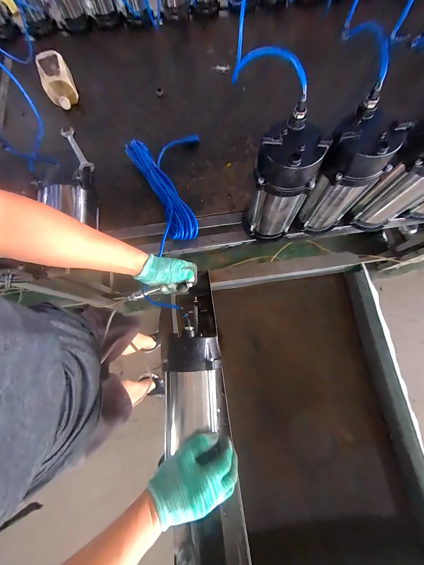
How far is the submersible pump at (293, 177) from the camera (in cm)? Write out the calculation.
Edge pixels: (305, 102), (254, 236)
Actual span ≈ 33.4 cm
Span in the image = √((305 - 254)² + (236 - 102)²) = 143 px
Focal length ≈ 200 px
Distance from the camera = focal length × actual span / span in the image = 200 × 33.4 / 143 = 46.7 cm
